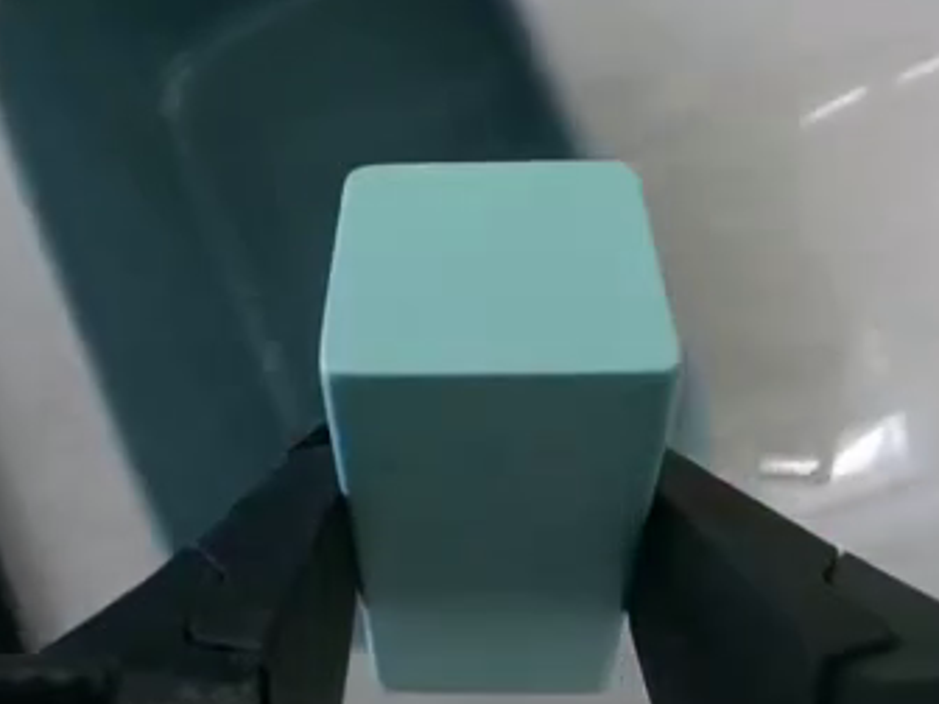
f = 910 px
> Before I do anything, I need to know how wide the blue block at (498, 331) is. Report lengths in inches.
1.1 inches.
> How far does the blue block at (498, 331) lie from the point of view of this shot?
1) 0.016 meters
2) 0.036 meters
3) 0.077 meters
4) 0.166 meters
3
